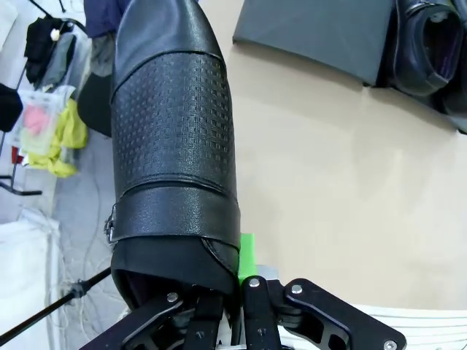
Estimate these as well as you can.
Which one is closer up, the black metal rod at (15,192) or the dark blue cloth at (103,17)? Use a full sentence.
In the depth comparison of the black metal rod at (15,192) and the dark blue cloth at (103,17), the closer one is the dark blue cloth.
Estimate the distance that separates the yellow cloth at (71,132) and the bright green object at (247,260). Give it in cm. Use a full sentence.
The real-world distance between the yellow cloth at (71,132) and the bright green object at (247,260) is approximately 140.7 cm.
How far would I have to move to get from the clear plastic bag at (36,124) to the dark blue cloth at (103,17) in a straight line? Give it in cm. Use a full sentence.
In the real scene, the clear plastic bag at (36,124) and the dark blue cloth at (103,17) are separated by 82.0 cm, point to point.
